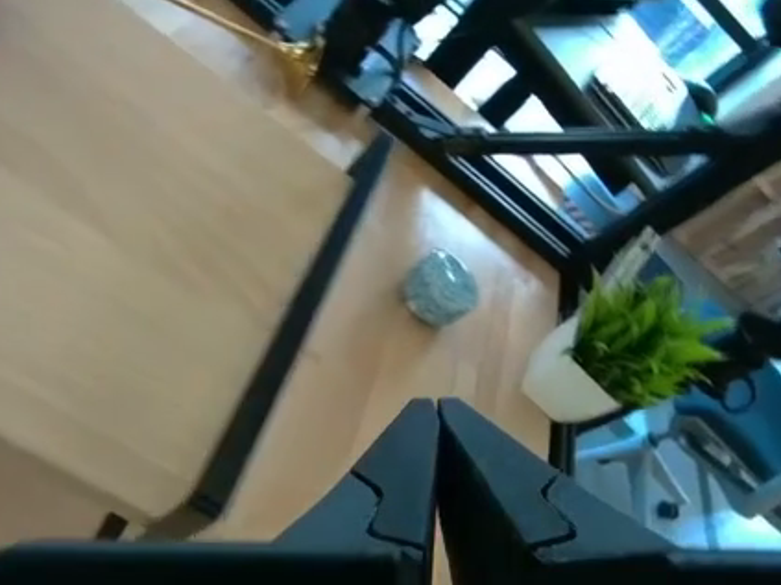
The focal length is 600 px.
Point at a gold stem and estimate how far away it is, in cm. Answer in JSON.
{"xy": [246, 30], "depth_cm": 56.2}
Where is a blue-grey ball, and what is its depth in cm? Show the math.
Position in the image: (438, 285)
Edge pixels: (412, 313), (466, 268)
Span in pixels = √((466 − 412)² + (313 − 268)²) = 70 px
Physical span ≈ 6.2 cm
Distance from the camera = focal length × physical span / span in pixels = 600 × 6.2 / 70 = 53.1 cm
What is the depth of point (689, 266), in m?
3.417
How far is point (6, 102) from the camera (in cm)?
21.2
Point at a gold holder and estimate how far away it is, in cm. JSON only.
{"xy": [300, 54], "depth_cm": 54.5}
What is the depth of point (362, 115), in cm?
61.7
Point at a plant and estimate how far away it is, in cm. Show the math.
Position in the image: (639, 349)
Edge pixels: (587, 295), (697, 379)
Span in pixels = √((697 − 587)² + (379 − 295)²) = 138 px
Physical span ≈ 11.2 cm
Distance from the camera = focal length × physical span / span in pixels = 600 × 11.2 / 138 = 48.7 cm
